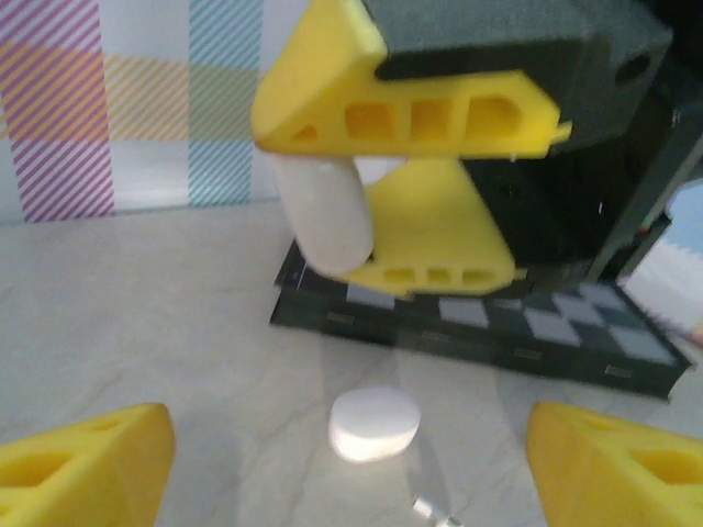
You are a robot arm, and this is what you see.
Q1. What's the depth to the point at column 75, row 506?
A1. 6.0 centimeters

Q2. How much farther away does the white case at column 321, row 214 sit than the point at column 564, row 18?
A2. 3.6 centimeters

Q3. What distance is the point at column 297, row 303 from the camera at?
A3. 35.3 centimeters

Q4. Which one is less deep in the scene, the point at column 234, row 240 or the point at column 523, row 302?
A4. The point at column 523, row 302

